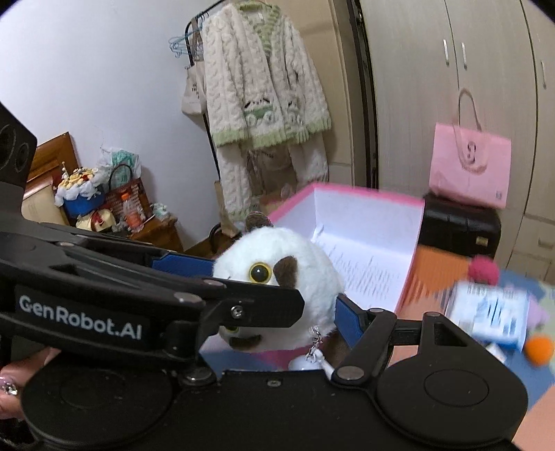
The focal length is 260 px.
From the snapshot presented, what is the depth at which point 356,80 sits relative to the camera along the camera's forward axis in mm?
1034

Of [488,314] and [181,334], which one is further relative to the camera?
[488,314]

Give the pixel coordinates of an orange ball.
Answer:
(537, 349)

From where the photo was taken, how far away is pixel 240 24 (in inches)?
28.40

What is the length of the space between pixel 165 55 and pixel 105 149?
61.4 centimetres

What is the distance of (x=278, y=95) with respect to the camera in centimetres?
93.4

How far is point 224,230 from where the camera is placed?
5.326 ft

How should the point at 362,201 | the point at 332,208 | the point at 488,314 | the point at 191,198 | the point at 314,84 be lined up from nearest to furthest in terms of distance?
the point at 488,314 → the point at 362,201 → the point at 332,208 → the point at 314,84 → the point at 191,198

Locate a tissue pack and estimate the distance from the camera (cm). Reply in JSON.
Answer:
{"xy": [485, 312], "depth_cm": 23.6}

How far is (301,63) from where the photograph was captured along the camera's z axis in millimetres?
923

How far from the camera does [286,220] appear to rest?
407mm

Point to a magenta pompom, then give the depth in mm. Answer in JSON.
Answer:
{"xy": [484, 271], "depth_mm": 280}

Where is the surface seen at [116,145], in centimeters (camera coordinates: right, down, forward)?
(-81.1, -48.5, 109.2)

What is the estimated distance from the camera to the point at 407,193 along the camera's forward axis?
1.003 m

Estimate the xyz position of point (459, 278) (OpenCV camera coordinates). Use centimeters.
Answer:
(30.7, 6.3, 34.4)

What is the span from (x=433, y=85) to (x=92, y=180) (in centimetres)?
142.0

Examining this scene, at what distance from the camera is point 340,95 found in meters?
1.052

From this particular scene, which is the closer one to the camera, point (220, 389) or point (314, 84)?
point (220, 389)

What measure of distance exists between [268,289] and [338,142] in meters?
1.258

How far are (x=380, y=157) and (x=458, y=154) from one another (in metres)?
0.358
